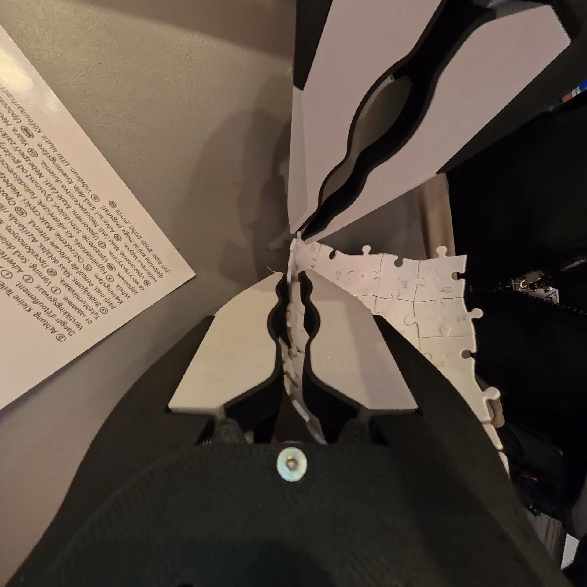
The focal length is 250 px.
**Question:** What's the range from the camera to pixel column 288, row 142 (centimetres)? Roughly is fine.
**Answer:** 15 cm.

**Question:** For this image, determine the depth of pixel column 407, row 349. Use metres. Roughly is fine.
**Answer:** 0.08 m.

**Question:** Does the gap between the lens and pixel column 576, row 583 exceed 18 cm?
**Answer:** Yes.

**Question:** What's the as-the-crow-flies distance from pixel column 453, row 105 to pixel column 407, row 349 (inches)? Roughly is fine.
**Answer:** 3 in.

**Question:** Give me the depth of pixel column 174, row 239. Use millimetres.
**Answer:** 115 mm.

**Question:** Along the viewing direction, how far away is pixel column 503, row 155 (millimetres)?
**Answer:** 252 mm.

